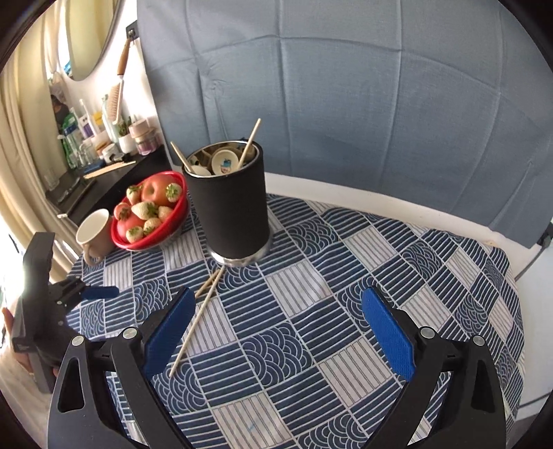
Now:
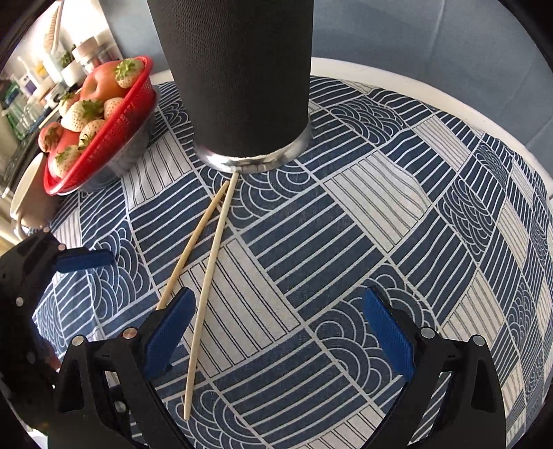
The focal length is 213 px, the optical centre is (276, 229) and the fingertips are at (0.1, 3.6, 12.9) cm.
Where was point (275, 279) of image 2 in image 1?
[229, 318]
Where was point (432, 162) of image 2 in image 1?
[345, 267]
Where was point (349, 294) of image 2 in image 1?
[263, 332]
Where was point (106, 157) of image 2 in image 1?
[158, 241]
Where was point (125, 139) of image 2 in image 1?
[170, 233]
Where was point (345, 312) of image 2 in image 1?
[258, 340]
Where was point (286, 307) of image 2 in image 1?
[231, 331]
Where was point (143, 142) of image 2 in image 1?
[178, 232]
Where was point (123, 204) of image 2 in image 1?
[163, 266]
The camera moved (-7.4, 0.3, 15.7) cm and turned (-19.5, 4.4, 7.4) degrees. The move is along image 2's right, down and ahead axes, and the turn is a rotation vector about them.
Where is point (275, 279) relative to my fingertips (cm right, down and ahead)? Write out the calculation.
Same point in image 1: (229, 318)
Lens distortion: too large to triangulate
Depth by eye ≈ 13.3 cm
Right of the camera = (x - centre x) * depth / focal length = (275 - 276) * 13.3 / 213 = -0.1 cm
Down from the camera = (y - centre y) * depth / focal length = (279 - 229) * 13.3 / 213 = 3.1 cm
From the fingertips = (right, down, depth) - fingertips = (-0.1, 3.1, 13.3) - (0.1, 3.6, 12.9) = (-0.2, -0.5, 0.4) cm
Between the fingers? yes
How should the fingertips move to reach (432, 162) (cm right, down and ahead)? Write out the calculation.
Same point in image 1: (345, 267)
Lens distortion: too large to triangulate
Depth by eye ≈ 16.7 cm
Right of the camera ≈ 16.0 cm
Down from the camera ≈ -6.9 cm
From the fingertips = (right, down, depth) - fingertips = (16.0, -6.9, 16.7) - (0.1, 3.6, 12.9) = (15.9, -10.5, 3.8) cm
Between the fingers? no
